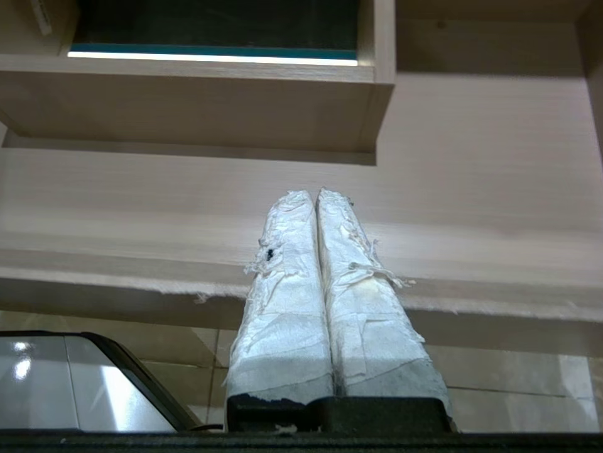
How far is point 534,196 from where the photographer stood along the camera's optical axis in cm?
42.6

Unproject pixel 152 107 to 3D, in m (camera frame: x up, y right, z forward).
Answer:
(0.114, -0.144, 0.380)

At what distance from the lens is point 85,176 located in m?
0.43

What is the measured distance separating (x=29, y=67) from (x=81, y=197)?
13.7 centimetres

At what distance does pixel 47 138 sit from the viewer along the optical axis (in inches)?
17.35

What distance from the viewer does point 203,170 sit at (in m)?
0.43

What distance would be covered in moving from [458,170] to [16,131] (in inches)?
19.23

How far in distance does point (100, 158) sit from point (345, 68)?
284 millimetres

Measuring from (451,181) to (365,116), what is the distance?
4.90 inches

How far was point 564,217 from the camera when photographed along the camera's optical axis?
0.42m

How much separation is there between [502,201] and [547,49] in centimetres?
21.0

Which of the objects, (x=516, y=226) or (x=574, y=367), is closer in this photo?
(x=516, y=226)

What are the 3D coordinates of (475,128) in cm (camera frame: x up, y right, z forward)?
(10.7, 19.0, 45.2)

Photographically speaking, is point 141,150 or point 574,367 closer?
point 141,150

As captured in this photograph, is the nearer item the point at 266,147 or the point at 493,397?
the point at 266,147

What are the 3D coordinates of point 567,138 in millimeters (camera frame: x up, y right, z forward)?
(96, 288, 449)

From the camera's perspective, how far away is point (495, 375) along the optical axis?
0.60m

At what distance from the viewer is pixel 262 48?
1.753 feet

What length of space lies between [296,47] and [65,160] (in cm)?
32.0

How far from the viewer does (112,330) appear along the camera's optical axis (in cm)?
61.8

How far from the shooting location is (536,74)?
0.48 metres
